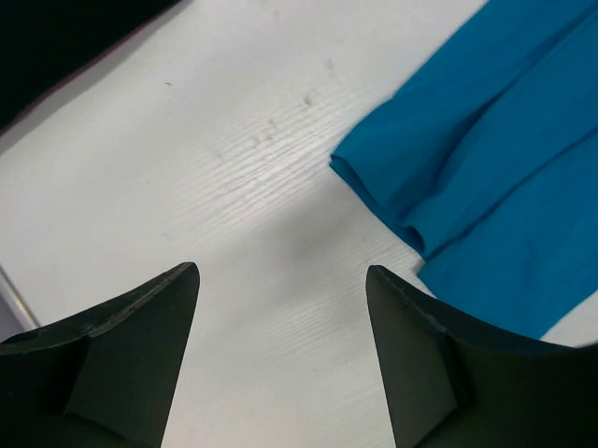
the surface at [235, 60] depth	262 millimetres
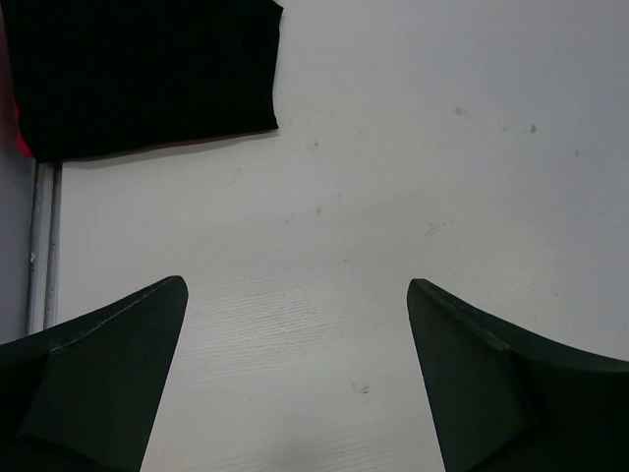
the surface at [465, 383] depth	96 millimetres
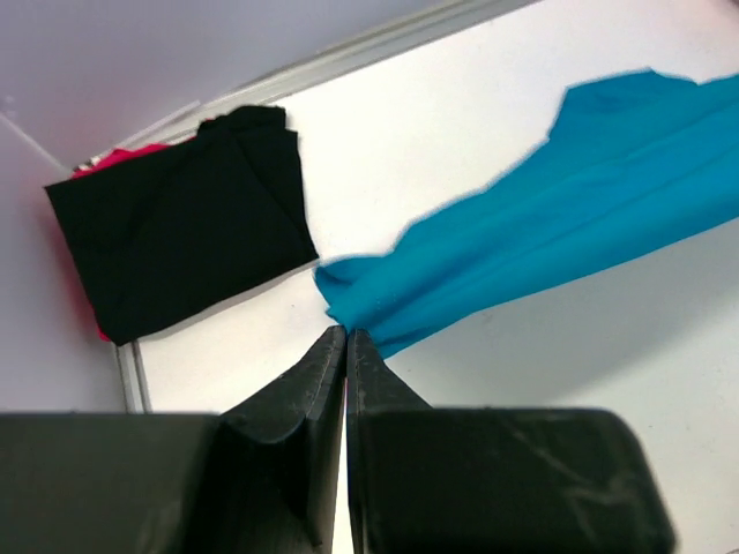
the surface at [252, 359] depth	531 millimetres
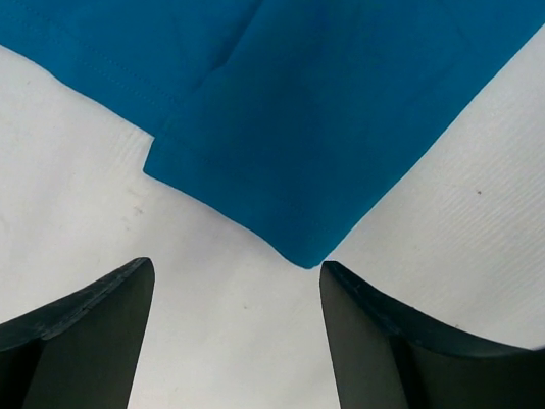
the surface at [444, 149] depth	187 millimetres
